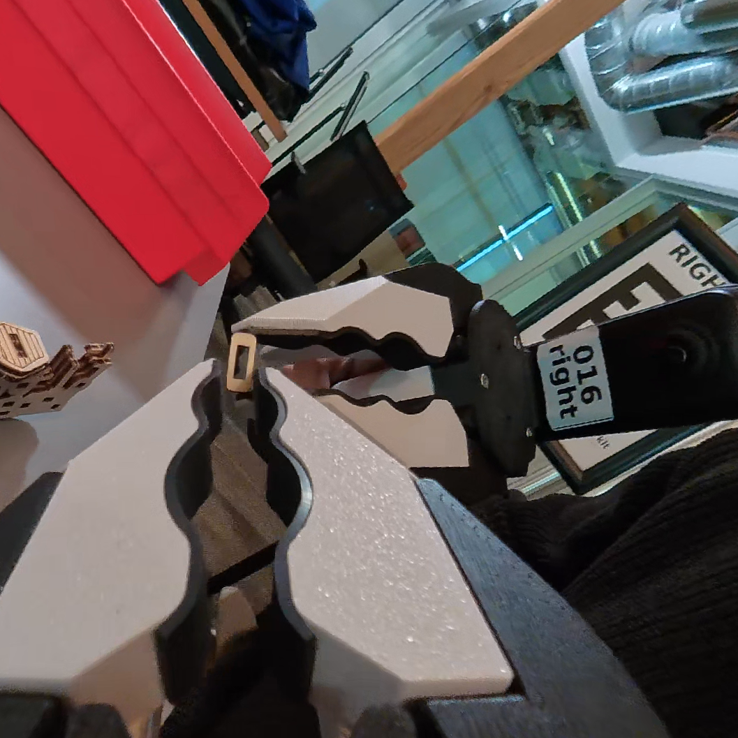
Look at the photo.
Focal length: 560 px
### Camera-to-red bin at 51,19 range? Use centimeters. Leave out the unit.
31.7

### distance from camera to point 584,410? Use centimeters. Leave out the unit.
25.2

### Range to point 119,221? Use centimeters. Leave out the unit.
37.5

### what is distance of point 468,30 to the camera
Use centimeters. Leave out the unit.
557.8

